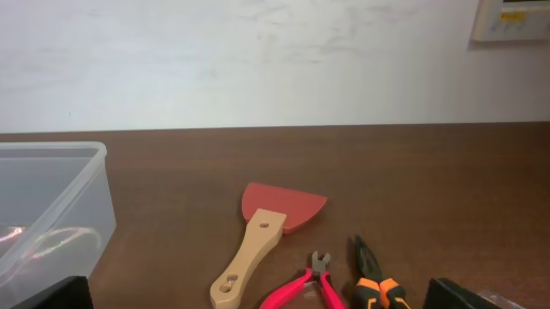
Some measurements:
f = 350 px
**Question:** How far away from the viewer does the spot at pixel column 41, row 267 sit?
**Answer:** around 237 millimeters

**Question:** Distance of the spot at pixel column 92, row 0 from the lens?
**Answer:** around 526 millimeters

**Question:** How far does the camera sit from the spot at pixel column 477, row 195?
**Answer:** around 438 millimeters

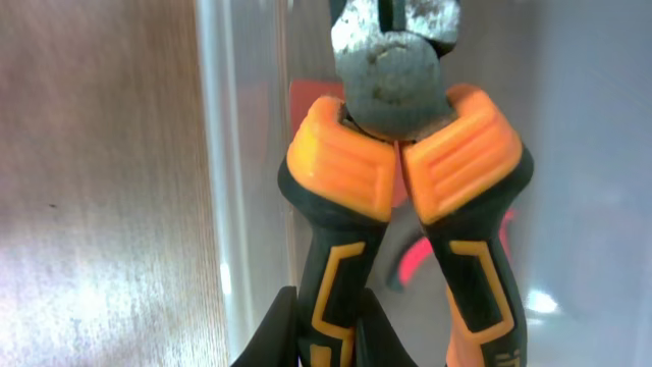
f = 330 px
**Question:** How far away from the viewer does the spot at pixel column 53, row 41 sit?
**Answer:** around 212 millimeters

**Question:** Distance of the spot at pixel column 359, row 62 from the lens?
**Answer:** around 61 millimeters

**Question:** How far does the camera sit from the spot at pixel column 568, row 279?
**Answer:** around 231 millimeters

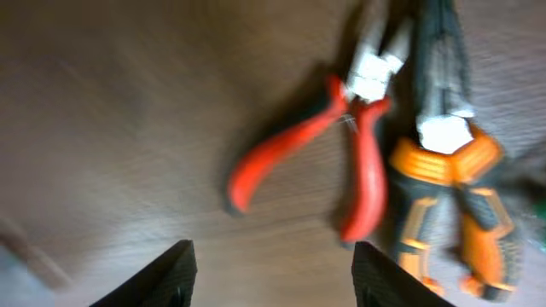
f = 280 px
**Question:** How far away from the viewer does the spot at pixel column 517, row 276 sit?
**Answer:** around 161 millimeters

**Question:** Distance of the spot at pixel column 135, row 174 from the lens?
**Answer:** around 147 millimeters

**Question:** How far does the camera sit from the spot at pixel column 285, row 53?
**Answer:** around 110 millimeters

